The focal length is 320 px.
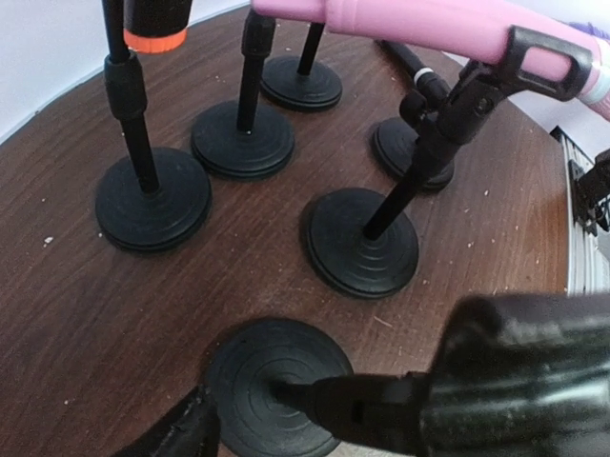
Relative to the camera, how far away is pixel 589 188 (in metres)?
0.449

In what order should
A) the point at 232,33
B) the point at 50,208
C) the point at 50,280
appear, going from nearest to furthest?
the point at 50,280 → the point at 50,208 → the point at 232,33

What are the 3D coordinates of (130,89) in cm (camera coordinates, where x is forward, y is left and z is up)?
(15.2, 10.7, 8.6)

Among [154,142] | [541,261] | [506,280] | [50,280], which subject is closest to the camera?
[50,280]

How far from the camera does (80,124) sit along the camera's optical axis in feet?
0.937

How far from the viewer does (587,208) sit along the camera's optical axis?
447 millimetres

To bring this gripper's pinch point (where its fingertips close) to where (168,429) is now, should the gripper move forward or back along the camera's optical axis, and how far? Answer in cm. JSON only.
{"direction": "back", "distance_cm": 3.2}

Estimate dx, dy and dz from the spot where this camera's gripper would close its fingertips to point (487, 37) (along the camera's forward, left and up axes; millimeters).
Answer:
(10, -72, 137)

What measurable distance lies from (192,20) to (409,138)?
412mm

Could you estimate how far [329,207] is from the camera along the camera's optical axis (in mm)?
293

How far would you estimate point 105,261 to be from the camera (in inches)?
9.12

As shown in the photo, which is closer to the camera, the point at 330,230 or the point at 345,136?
the point at 330,230

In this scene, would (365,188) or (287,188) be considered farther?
(365,188)

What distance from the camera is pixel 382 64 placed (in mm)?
480

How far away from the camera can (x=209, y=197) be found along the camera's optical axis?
27.0 centimetres

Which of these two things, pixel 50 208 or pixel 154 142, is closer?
pixel 50 208

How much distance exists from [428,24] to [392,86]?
0.381 m

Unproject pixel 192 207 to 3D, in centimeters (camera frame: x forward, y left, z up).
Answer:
(25.9, 10.3, 2.7)

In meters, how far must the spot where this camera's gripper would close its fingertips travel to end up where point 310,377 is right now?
0.133

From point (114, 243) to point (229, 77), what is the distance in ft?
0.845

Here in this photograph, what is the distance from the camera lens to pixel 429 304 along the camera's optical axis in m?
0.289

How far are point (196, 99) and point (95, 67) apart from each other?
187 millimetres

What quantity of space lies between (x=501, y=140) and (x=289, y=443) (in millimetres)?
541

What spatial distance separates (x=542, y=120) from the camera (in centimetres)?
61.6

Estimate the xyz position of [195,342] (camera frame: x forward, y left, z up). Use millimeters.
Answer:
(224, 89, -79)

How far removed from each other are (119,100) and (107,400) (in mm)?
208

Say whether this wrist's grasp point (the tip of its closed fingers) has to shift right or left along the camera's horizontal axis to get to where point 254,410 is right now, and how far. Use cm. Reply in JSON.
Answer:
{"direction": "left", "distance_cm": 4.2}
